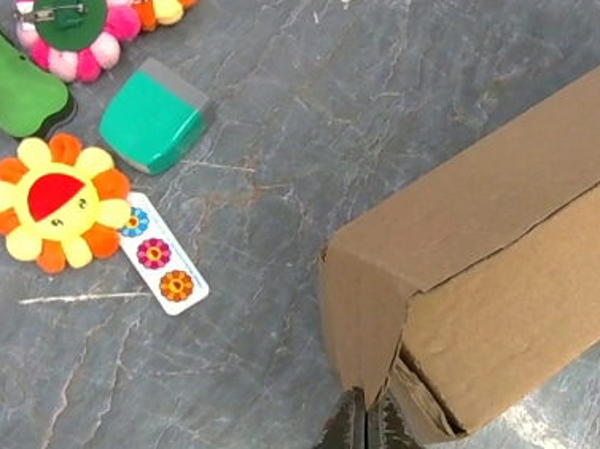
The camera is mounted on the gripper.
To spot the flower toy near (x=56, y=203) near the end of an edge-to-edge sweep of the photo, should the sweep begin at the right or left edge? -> right
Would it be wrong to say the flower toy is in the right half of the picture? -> yes
